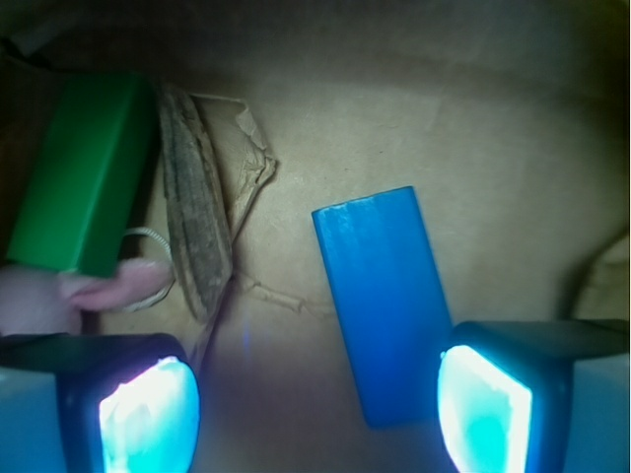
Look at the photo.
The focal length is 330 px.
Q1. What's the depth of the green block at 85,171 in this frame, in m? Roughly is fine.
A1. It's 0.09 m away.

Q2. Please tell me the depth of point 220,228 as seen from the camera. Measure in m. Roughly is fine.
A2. Estimated at 0.09 m.

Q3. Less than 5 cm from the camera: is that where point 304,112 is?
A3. No.

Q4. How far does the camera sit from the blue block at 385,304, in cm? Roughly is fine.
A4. Approximately 9 cm.

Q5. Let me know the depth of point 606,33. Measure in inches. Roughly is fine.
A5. 3 in from the camera.

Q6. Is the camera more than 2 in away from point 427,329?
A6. Yes.

